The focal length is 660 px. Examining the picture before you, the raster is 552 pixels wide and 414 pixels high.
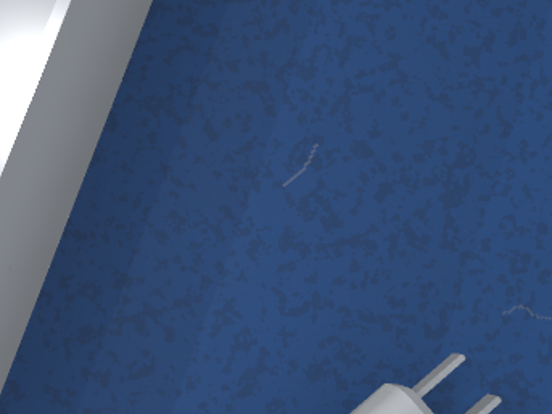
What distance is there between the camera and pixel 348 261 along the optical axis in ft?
0.564

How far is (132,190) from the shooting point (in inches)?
6.76

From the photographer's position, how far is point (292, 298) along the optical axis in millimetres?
169

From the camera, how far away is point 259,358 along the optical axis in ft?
0.543

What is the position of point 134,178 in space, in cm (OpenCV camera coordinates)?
(-3.7, -0.8, 17.2)

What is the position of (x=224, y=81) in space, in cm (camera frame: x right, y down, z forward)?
(-1.4, -3.3, 17.9)

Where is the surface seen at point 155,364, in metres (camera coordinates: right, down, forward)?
(-0.031, 0.040, 0.164)

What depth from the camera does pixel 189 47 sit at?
18.0cm

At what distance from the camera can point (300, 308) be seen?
169mm

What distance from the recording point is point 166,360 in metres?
0.164

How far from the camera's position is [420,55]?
18.4cm

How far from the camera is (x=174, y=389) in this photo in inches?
6.41
